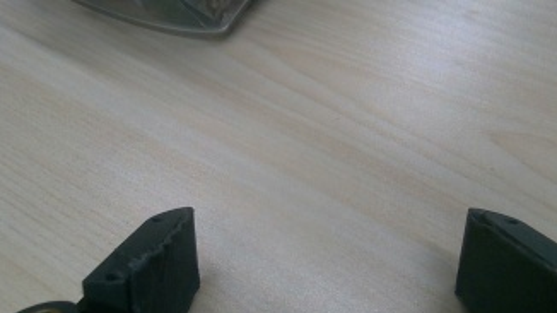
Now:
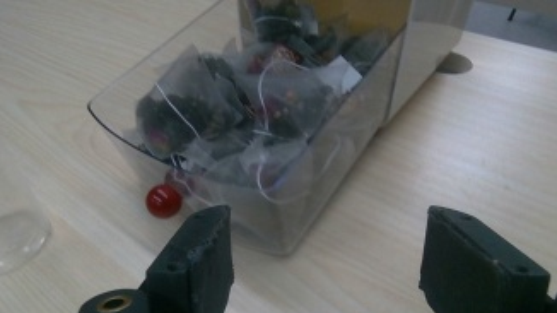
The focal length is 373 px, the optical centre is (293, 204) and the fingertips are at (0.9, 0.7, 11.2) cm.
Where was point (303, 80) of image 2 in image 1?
out of view
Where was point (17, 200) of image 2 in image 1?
out of view
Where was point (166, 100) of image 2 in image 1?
out of view
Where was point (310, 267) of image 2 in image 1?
[252, 49]
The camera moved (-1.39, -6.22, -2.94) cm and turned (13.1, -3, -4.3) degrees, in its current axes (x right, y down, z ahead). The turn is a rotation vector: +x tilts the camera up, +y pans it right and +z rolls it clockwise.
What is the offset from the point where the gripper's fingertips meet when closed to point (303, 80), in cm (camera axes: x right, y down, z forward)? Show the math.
Match in image 1: out of view, so can't triangulate
Depth by eye ≈ 20.9 cm
Right of the camera = (x - centre x) · depth / focal length = (303 - 293) · 20.9 / 373 = 0.6 cm
Down from the camera = (y - centre y) · depth / focal length = (80 - 204) · 20.9 / 373 = -6.9 cm
Offset = (right, down, depth) - fingertips = (0.6, -6.9, 20.9) - (0.9, 0.7, 11.2) = (-0.3, -7.6, 9.7) cm
Would closing now pinch that exact spot? no
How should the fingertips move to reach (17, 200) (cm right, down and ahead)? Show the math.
Match in image 1: out of view, so can't triangulate
Depth by eye ≈ 18.6 cm
Right of the camera = (x - centre x) · depth / focal length = (17 - 293) · 18.6 / 373 = -13.8 cm
Down from the camera = (y - centre y) · depth / focal length = (200 - 204) · 18.6 / 373 = -0.2 cm
Offset = (right, down, depth) - fingertips = (-13.8, -0.2, 18.6) - (0.9, 0.7, 11.2) = (-14.7, -0.9, 7.4) cm
Would closing now pinch that exact spot? no
